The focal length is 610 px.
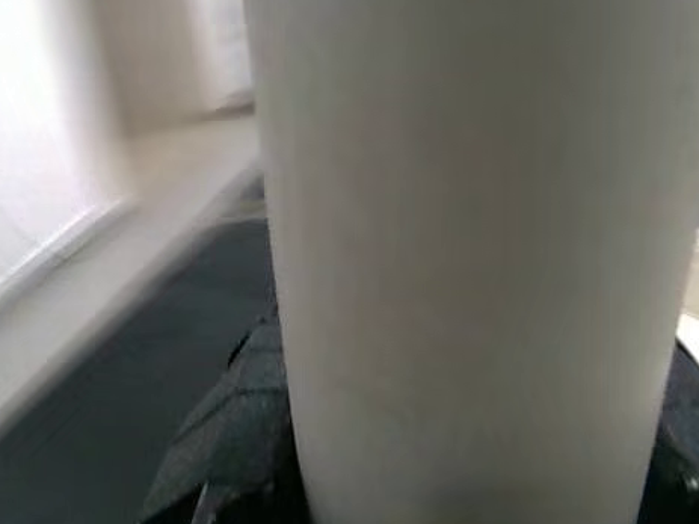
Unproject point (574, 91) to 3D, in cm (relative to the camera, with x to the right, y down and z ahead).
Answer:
(1.7, -1.3, 4.5)

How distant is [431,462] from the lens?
0.174 ft

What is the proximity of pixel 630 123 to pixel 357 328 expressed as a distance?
2.8 cm

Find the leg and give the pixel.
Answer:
(491, 210)

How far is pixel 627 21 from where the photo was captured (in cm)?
4.3

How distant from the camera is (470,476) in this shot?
0.053 m

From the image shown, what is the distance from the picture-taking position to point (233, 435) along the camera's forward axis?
0.064 metres

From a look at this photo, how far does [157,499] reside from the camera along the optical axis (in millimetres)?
60

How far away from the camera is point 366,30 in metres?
0.046

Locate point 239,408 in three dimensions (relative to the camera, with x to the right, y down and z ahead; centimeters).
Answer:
(-1.2, 1.6, 6.6)

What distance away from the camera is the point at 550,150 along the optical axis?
4.7 cm

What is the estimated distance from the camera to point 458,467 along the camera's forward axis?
0.053m
